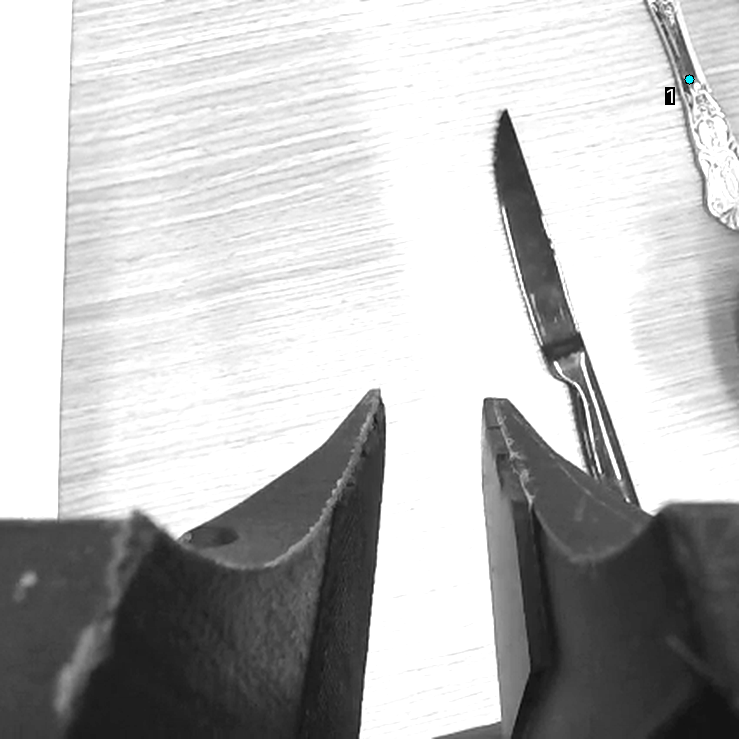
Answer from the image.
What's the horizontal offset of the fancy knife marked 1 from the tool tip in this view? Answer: In the left-right direction, the fancy knife marked 1 is displaced from the claw by 10.7 centimetres right.
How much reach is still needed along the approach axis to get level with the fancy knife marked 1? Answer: Depth-wise, along the approach, the fancy knife marked 1 lies in front of the fingers by 18.8 centimetres.
